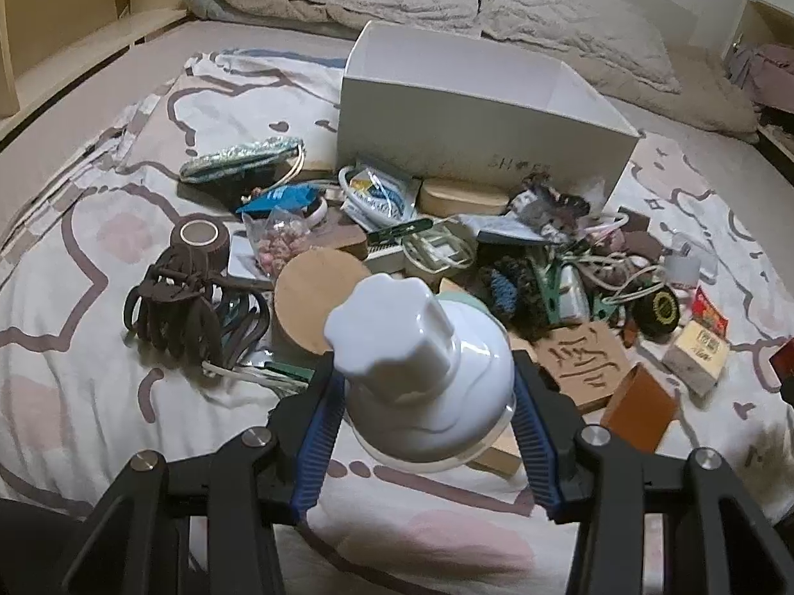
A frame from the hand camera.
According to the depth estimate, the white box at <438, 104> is 12.9 in from the camera.
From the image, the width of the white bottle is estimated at 1.9 in.
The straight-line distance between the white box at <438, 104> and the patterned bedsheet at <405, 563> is 13.3 in.
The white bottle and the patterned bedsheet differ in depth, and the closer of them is the white bottle.
